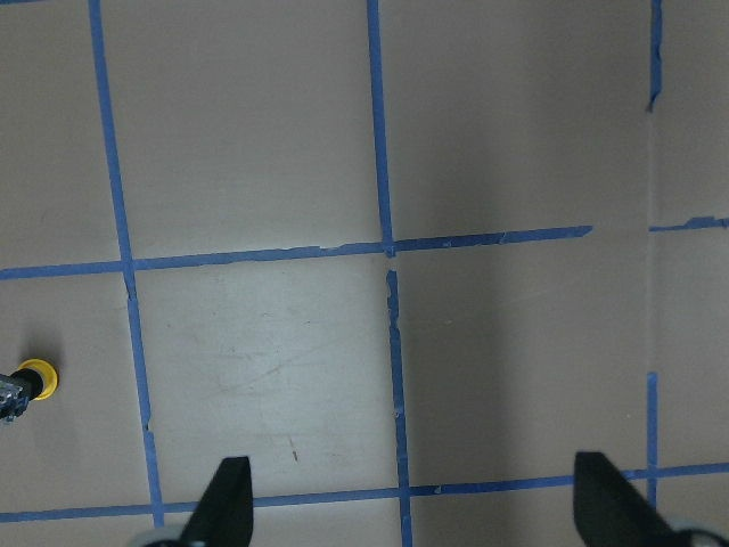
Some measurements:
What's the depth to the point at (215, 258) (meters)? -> 0.485 m
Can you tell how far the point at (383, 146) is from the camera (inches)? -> 18.6 in
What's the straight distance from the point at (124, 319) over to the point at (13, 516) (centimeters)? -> 23.4 cm
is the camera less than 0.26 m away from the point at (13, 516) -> no
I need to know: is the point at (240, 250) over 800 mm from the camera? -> no
